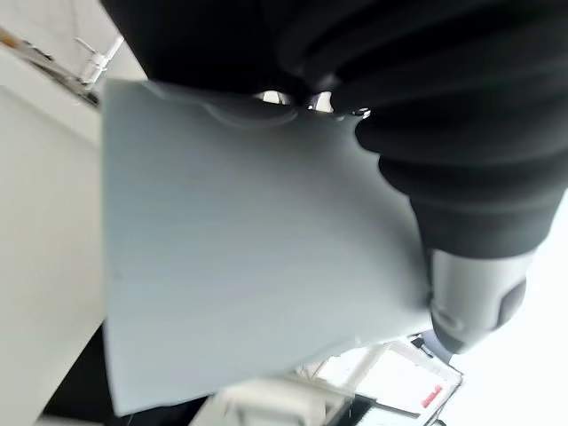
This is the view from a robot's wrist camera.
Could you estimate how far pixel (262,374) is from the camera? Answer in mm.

Roughly 78 mm.

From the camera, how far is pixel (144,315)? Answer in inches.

Roughly 2.5 in.

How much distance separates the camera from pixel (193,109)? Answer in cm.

Roughly 7.0 cm.

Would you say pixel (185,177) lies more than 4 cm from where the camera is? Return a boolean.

True

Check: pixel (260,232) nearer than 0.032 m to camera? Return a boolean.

False

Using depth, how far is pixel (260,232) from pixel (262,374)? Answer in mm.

Roughly 41 mm.

